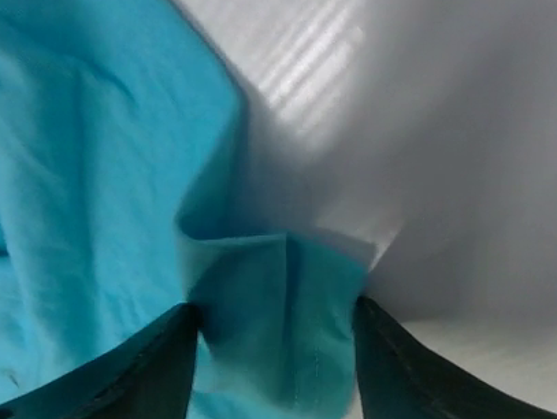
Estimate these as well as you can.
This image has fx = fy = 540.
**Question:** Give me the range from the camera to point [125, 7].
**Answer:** 12.8cm

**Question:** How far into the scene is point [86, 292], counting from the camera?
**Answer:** 17.4cm

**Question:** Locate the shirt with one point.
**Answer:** [18, 158]

